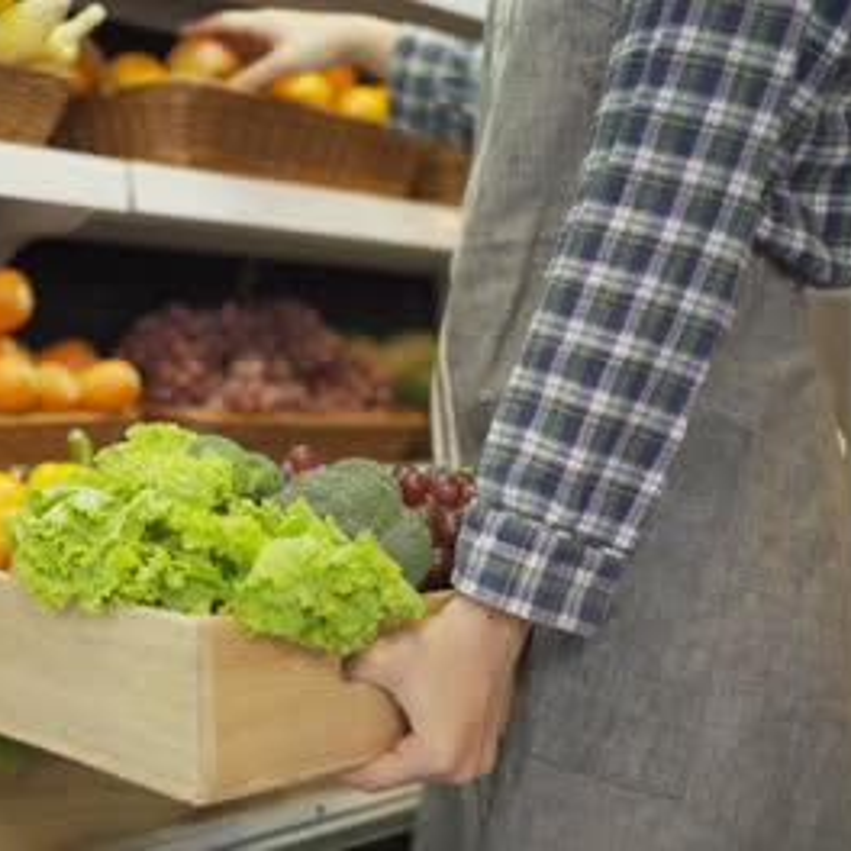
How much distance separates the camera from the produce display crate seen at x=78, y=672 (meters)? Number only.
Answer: 1.50
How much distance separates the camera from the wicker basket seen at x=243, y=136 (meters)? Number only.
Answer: 2.18
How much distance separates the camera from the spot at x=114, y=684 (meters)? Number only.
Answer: 1.47
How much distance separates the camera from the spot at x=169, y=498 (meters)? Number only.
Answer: 1.48
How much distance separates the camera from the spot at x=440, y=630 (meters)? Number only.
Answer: 1.50
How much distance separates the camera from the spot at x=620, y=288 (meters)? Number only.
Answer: 1.52
